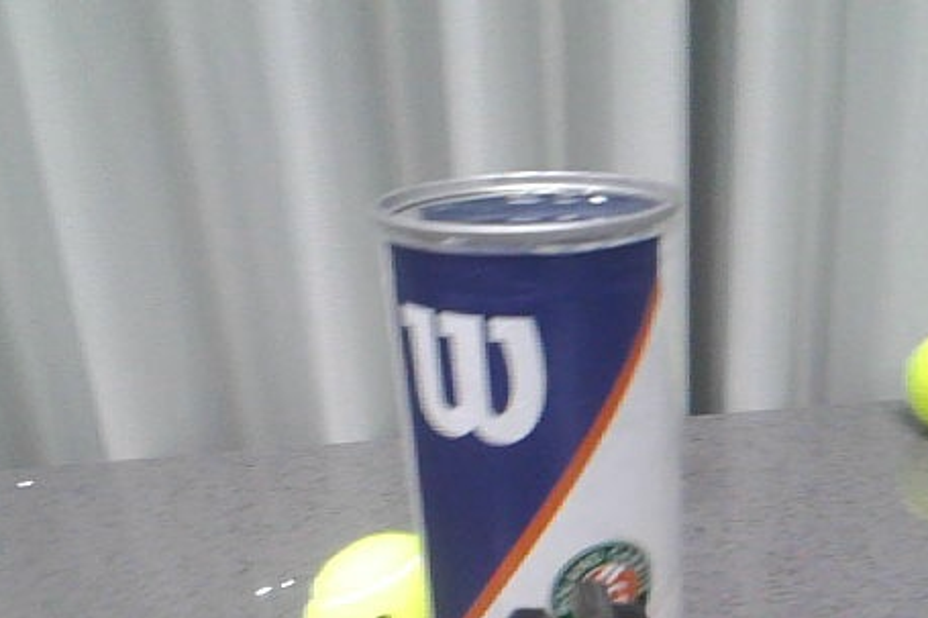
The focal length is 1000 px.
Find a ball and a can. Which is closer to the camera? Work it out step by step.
Ball: pixel (368, 610), depth: about 36.3 cm
Can: pixel (543, 388), depth: about 22.3 cm
Compare the depths: 22.3 < 36.3
Closer: can
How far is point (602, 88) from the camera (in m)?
0.602
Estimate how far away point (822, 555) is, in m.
0.492
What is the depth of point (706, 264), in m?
0.658
